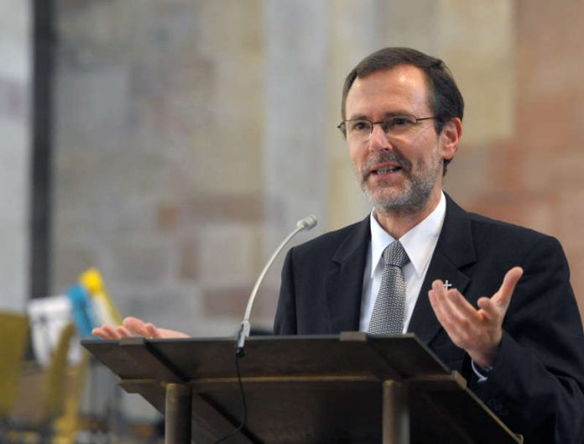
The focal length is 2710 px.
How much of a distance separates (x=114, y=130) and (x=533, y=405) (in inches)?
590

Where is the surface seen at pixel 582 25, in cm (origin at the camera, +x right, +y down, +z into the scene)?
(190, -128, 1770)

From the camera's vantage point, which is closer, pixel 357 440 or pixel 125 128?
pixel 357 440

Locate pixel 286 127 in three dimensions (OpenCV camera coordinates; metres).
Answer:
(-0.04, -0.72, 20.55)

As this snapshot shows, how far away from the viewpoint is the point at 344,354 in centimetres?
649

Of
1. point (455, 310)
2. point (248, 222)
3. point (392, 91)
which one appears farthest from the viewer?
point (248, 222)

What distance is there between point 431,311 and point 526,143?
10585mm

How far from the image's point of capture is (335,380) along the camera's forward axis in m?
6.73

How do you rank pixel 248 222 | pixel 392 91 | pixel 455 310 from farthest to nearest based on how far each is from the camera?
1. pixel 248 222
2. pixel 392 91
3. pixel 455 310

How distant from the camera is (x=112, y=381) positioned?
2197 centimetres

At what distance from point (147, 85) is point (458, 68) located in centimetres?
358

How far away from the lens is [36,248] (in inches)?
905

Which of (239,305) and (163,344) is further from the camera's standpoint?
(239,305)

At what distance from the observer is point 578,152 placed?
17.8 meters

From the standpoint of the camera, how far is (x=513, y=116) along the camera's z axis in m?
18.5

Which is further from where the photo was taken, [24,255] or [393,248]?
[24,255]

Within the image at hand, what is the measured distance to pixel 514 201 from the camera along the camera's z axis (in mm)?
18547

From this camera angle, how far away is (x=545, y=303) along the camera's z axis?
7.71 m

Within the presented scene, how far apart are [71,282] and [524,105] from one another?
5290 mm

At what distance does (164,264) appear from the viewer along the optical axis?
833 inches

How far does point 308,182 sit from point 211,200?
78 cm

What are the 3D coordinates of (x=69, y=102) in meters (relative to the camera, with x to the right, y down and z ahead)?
(-1.86, -1.00, 22.67)

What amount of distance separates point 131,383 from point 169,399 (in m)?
0.20
